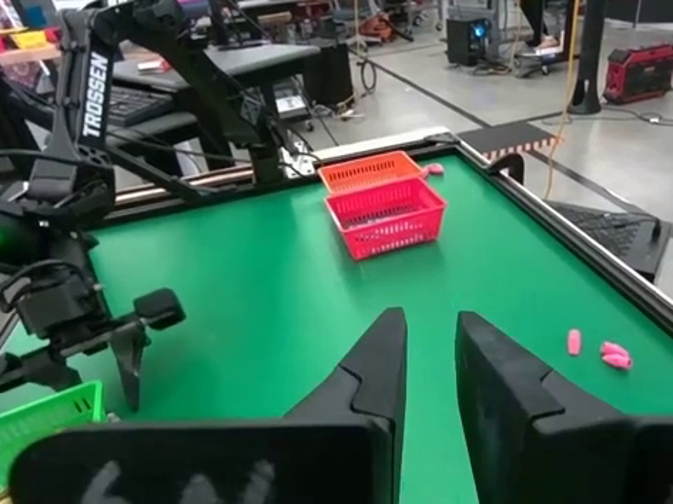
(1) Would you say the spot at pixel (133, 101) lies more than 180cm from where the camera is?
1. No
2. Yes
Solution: 1.
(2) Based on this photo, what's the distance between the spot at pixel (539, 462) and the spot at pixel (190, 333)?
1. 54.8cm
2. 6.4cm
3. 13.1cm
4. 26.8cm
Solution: 1.
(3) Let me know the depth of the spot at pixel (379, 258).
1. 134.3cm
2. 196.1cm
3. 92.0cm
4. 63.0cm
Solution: 4.
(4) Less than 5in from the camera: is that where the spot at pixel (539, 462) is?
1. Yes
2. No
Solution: 1.
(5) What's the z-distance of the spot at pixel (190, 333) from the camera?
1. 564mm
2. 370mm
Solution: 1.
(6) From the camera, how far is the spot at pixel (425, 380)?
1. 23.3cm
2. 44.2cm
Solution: 2.
